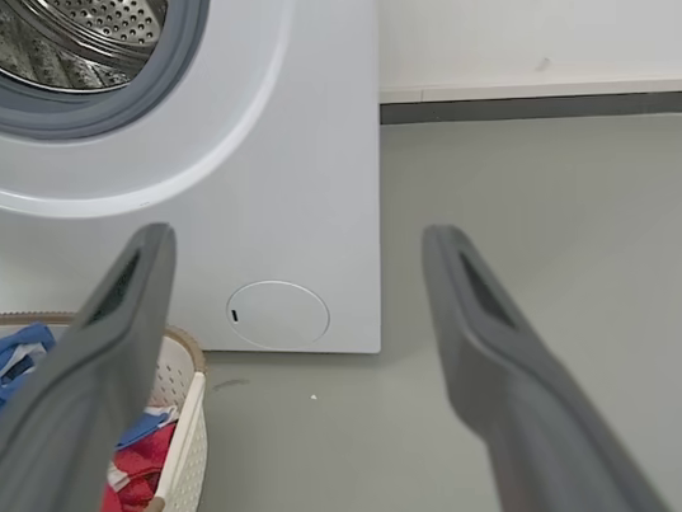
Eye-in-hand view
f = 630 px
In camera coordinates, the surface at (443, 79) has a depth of 112.7 cm.
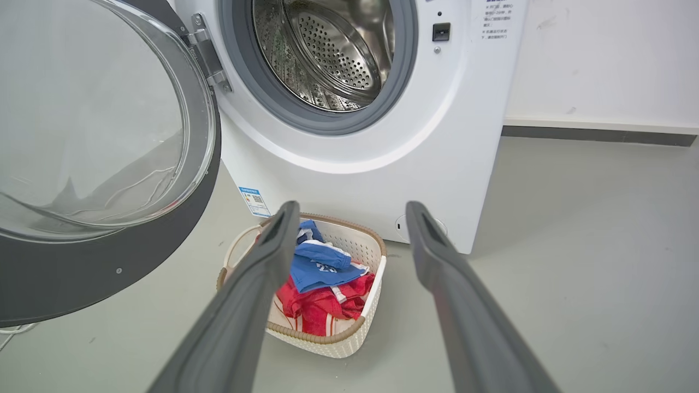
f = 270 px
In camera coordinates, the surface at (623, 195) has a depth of 69.8 cm.
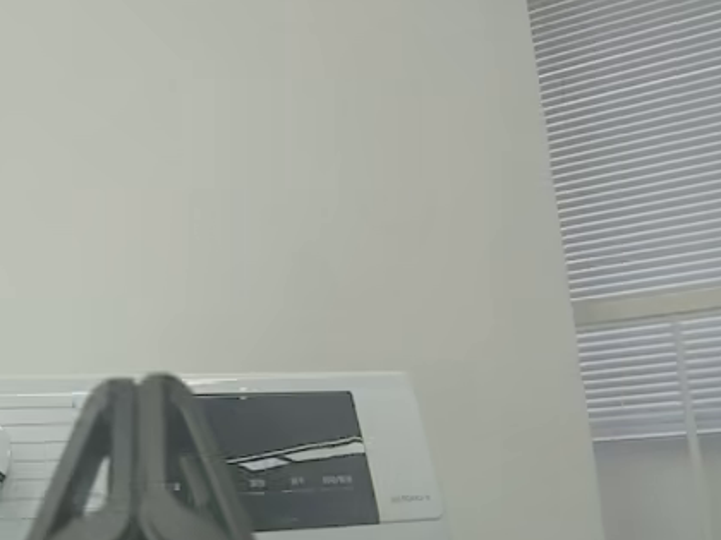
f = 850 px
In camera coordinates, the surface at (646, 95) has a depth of 172.1 cm.
